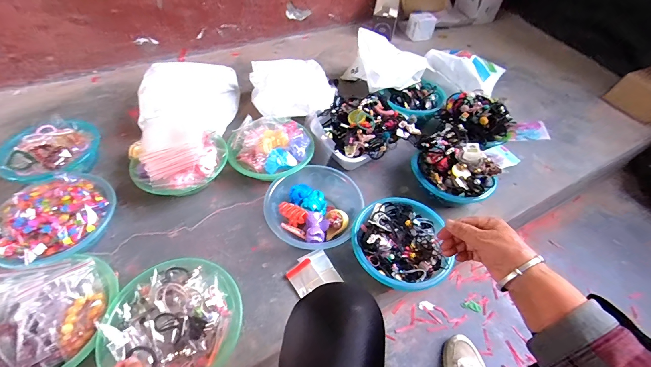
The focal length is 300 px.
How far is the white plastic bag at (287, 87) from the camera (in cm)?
102.3
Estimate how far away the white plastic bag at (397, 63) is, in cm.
104.8
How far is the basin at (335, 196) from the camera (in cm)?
75.8
